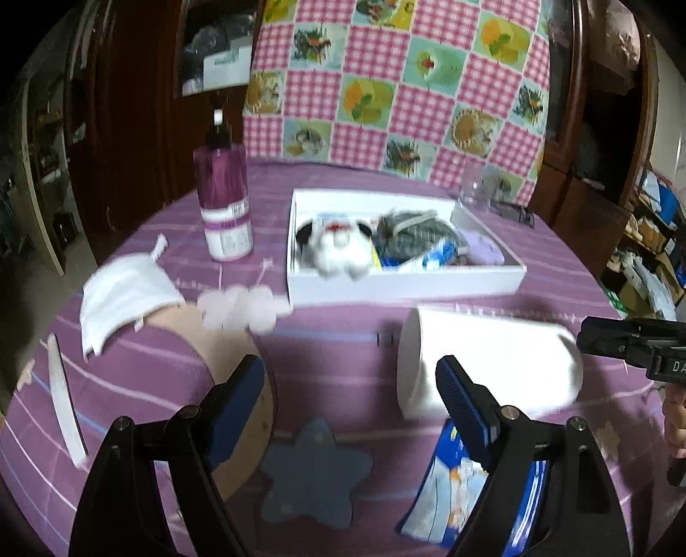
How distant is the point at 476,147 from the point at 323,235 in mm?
517

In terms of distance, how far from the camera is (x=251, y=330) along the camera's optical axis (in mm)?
212

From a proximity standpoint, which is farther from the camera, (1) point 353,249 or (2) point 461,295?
(2) point 461,295

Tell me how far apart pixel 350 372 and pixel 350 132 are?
54.2 cm

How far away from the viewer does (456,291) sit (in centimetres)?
26.2

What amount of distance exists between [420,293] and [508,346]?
0.119 meters

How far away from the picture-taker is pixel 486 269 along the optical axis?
248 millimetres

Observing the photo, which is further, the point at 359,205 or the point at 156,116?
the point at 156,116

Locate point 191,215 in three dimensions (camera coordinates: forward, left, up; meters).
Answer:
(0.368, 0.260, 0.119)

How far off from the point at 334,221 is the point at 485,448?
0.673ft

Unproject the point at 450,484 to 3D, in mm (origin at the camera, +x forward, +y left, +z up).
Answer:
(122, -64, -124)

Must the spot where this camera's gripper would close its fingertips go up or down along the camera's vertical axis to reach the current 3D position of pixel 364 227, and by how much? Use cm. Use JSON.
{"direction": "up", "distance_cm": 9.3}

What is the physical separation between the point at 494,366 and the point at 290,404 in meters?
0.136

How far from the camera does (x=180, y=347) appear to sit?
186 mm

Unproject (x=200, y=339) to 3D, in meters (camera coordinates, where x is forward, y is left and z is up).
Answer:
(0.196, 0.127, -0.045)

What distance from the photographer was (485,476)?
12.4 cm

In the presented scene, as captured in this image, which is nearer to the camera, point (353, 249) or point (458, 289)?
point (353, 249)

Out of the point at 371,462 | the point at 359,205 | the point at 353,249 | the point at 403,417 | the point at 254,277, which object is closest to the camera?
the point at 371,462

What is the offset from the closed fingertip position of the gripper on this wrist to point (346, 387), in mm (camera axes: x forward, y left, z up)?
(50, 2, -38)

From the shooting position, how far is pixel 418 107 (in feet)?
1.491

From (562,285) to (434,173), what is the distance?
1.322ft

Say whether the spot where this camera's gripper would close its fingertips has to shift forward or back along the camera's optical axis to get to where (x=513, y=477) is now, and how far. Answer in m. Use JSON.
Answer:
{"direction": "back", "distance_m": 0.087}

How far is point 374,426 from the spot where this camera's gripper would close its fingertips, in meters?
0.068

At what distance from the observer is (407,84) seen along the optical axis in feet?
1.377

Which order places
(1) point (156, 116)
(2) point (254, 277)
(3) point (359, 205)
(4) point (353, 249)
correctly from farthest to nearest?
(1) point (156, 116)
(3) point (359, 205)
(2) point (254, 277)
(4) point (353, 249)

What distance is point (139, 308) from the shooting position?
7.35 inches

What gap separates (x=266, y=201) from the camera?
422mm
